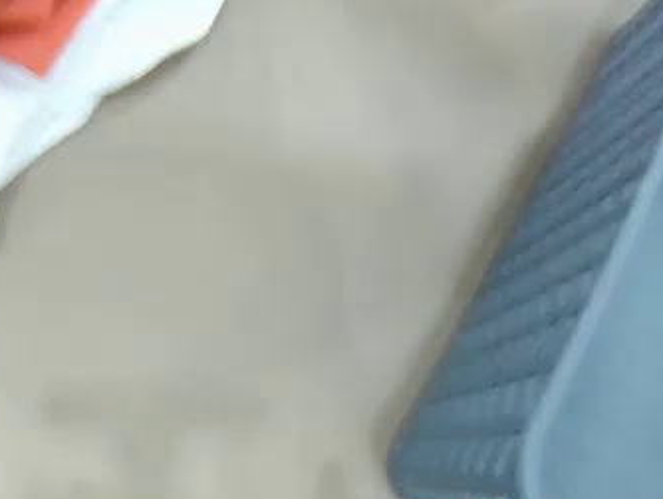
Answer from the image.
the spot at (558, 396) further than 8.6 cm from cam yes
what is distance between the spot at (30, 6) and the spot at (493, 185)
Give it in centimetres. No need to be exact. 20
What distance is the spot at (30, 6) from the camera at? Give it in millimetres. 206
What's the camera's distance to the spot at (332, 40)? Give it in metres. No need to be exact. 0.31
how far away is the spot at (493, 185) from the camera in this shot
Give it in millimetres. 315
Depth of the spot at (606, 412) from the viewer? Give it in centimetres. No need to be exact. 30
